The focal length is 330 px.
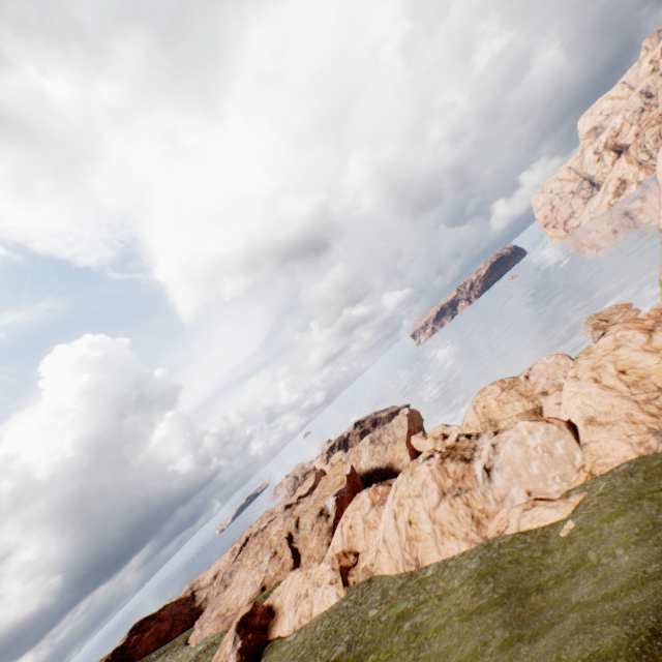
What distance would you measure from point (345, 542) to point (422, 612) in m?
21.6

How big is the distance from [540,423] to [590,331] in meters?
49.0

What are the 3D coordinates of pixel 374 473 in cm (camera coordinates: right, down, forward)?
(1034, 3346, 7788)

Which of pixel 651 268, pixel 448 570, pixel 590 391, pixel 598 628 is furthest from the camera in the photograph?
pixel 651 268

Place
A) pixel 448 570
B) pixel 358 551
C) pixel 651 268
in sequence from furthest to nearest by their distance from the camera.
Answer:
pixel 651 268
pixel 358 551
pixel 448 570

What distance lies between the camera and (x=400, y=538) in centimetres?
2647

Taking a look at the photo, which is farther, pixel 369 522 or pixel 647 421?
pixel 369 522

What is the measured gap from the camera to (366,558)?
102 ft

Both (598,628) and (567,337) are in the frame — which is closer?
(598,628)

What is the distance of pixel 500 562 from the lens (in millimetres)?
17656

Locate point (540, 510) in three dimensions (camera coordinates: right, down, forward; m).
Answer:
(12.48, 10.69, 19.72)

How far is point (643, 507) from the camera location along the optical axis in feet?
43.6

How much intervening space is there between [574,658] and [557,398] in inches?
1400

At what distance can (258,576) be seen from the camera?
54500mm

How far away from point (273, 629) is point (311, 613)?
7.46m

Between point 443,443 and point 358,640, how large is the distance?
49.5 m

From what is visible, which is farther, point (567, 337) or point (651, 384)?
point (567, 337)

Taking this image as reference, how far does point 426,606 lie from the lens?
61.5ft

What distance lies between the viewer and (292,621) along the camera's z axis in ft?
103

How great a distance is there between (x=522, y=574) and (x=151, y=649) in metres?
79.3

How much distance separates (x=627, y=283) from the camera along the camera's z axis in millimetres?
69250

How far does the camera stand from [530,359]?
7500 cm

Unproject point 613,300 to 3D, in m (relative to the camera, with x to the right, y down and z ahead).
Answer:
(57.80, -6.23, 67.62)
